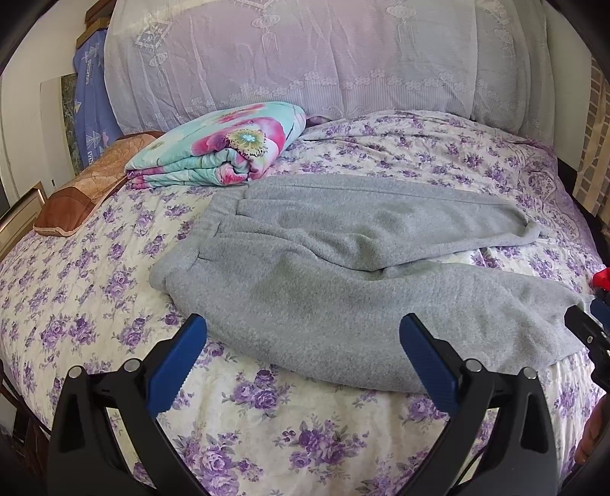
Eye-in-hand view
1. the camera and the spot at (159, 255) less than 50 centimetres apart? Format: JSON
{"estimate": true}
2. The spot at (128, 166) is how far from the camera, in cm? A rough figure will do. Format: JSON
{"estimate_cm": 51}
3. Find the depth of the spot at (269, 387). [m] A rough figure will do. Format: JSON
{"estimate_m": 0.18}
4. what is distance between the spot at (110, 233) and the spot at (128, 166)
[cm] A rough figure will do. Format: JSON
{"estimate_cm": 28}
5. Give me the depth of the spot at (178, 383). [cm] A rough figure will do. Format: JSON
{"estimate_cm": 7}
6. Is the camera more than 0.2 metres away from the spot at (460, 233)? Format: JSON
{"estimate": true}
